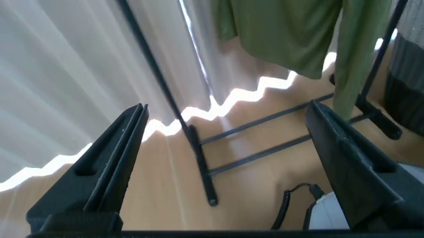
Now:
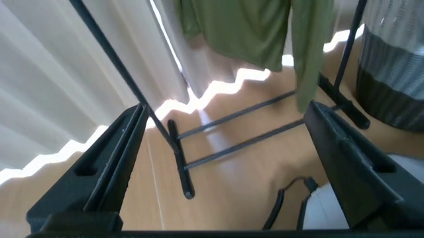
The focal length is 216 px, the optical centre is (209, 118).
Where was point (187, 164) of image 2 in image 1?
[210, 170]
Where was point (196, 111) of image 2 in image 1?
[217, 118]
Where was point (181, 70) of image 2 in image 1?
[206, 76]
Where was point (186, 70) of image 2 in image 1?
[211, 76]
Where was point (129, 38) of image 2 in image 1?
[158, 43]
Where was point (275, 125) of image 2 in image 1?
[299, 133]
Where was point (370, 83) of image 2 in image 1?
[402, 92]
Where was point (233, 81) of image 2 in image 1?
[255, 89]
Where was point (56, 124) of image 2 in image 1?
[80, 127]
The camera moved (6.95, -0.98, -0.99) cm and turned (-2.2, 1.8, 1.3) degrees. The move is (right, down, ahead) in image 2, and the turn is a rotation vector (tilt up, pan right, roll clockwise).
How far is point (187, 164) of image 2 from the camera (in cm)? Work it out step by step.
In image 1: (210, 170)
Lens distortion: small
With the camera's turn undone = (210, 170) rotated by (2.2, -1.8, -1.3) degrees = (204, 161)
Shift in x = 204 − 187 = 17 px
Pixels from centre = 204 − 209 = -5 px
Depth = (focal length × move right − pixels from centre × move ahead) ÷ shift = (216 × 6.95 − (-5) × (-0.99)) ÷ 17 = (1501.2 − 4.95) ÷ 17 = 1496.25 ÷ 17 = 88.0 cm
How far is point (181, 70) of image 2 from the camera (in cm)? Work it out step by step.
In image 1: (206, 76)
Lens distortion: small
With the camera's turn undone = (206, 76) rotated by (2.2, -1.8, -1.3) degrees = (198, 67)
Shift in x = 198 − 181 = 17 px
Pixels from centre = 198 − 209 = -11 px
Depth = (focal length × move right − pixels from centre × move ahead) ÷ shift = (216 × 6.95 − (-11) × (-0.99)) ÷ 17 = (1501.2 − 10.89) ÷ 17 = 1490.31 ÷ 17 = 87.7 cm
